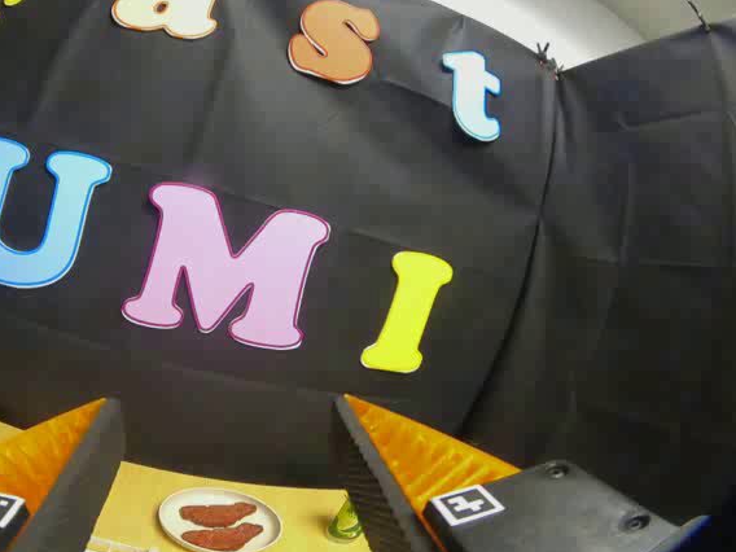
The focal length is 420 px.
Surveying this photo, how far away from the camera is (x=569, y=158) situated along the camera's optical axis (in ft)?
3.61

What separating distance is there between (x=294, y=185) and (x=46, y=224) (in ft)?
1.62

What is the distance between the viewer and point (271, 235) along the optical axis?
79.3 cm

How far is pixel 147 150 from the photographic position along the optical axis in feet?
2.21

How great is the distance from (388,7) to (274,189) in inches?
25.01

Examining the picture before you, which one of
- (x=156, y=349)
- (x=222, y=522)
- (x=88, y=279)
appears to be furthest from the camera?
(x=156, y=349)

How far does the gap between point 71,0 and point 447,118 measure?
92.4 centimetres

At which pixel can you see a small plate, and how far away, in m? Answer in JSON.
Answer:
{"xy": [219, 521], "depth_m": 0.555}

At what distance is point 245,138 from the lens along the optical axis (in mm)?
754

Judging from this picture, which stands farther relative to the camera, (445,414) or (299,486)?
(445,414)

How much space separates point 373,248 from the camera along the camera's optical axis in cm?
89.2

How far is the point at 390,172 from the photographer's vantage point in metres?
0.89

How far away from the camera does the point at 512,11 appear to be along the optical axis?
1.07 meters

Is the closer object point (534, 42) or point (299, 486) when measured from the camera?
point (299, 486)

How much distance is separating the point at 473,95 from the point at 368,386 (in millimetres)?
840

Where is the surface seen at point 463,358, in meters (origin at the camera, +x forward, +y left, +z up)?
(1.036, -0.247, -0.234)

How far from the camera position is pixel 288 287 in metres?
0.82

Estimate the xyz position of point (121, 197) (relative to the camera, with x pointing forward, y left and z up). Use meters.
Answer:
(0.664, 0.443, 0.161)
